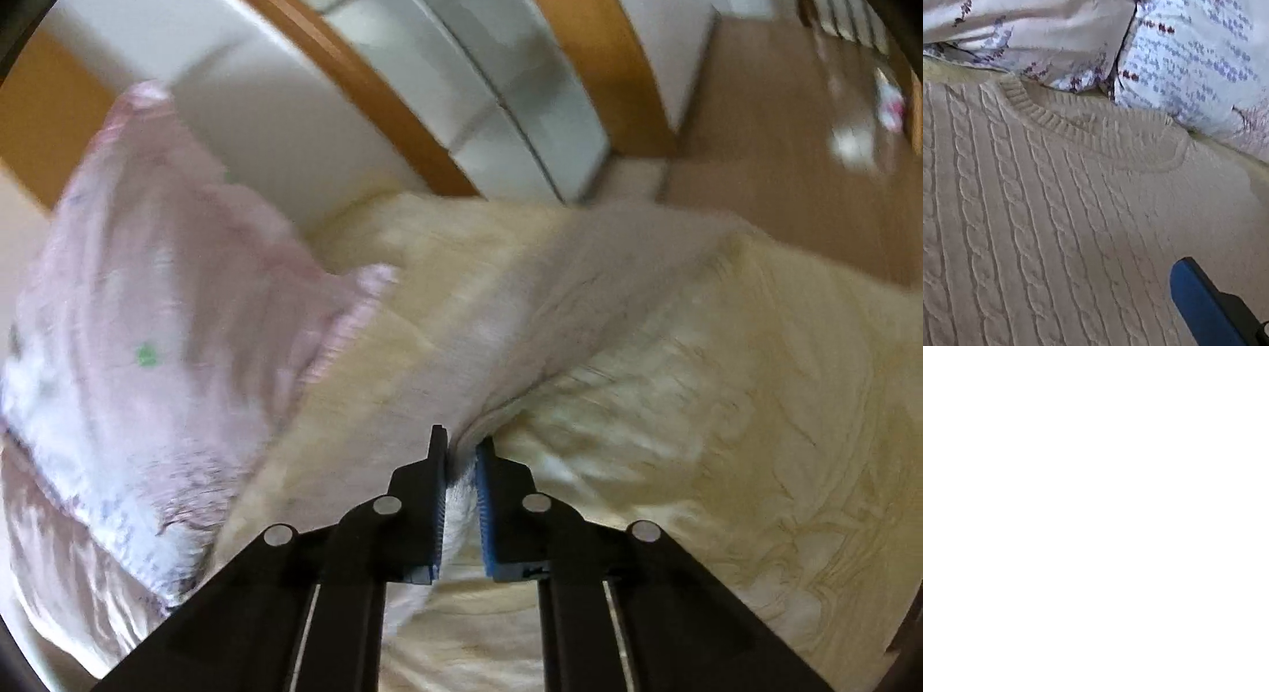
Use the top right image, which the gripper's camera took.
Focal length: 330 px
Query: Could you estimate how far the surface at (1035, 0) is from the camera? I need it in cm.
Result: 26 centimeters
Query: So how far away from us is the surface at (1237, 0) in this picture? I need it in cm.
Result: 34 centimeters
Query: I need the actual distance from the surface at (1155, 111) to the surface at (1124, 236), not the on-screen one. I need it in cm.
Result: 18 centimeters
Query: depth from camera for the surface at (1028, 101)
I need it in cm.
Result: 28 centimeters
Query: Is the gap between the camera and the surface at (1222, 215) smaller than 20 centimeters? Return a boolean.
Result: false
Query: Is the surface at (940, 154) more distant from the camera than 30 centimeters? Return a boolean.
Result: false
